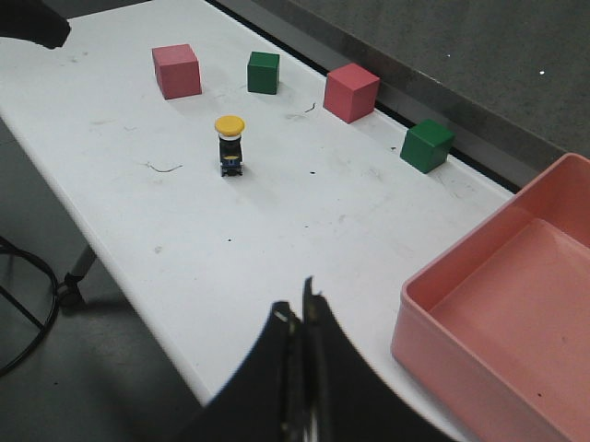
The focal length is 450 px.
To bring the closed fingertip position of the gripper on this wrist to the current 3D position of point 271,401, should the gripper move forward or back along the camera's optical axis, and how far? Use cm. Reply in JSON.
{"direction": "back", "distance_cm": 4.6}

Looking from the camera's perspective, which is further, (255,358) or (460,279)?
(460,279)

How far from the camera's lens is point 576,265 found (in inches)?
20.88

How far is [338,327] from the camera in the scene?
0.094 meters

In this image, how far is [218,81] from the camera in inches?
30.74

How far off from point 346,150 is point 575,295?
1.110ft

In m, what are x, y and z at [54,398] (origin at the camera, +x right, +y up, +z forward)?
(-0.577, -0.458, 1.114)

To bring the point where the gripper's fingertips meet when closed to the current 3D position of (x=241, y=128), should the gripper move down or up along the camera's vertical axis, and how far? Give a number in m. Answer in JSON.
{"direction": "up", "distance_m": 0.134}

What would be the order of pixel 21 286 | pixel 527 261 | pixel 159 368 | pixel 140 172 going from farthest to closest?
pixel 21 286, pixel 159 368, pixel 140 172, pixel 527 261

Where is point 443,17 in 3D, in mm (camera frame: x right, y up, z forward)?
(263, 335, 793)

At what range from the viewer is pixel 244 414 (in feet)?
0.219

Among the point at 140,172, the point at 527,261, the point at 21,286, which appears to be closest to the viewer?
the point at 527,261

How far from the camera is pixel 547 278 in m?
0.515

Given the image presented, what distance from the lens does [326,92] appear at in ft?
2.374

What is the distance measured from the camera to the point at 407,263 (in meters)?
0.527

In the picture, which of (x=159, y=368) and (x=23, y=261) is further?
(x=23, y=261)

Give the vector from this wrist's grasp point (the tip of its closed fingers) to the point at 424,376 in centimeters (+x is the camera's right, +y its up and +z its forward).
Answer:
(11.7, -11.8, 29.7)

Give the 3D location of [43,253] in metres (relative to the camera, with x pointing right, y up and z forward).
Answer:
(-0.759, -0.133, 1.400)

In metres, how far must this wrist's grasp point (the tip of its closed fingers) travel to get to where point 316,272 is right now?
0.398

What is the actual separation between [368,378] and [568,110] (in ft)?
2.153

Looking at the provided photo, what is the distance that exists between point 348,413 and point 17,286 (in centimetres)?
150.3

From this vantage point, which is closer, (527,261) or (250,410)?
(250,410)

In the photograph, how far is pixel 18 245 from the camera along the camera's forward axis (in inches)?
55.61

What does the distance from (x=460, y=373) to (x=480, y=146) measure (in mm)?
367

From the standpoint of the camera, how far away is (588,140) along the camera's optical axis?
1.832ft

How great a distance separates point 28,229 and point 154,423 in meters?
0.772

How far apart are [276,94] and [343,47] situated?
0.134m
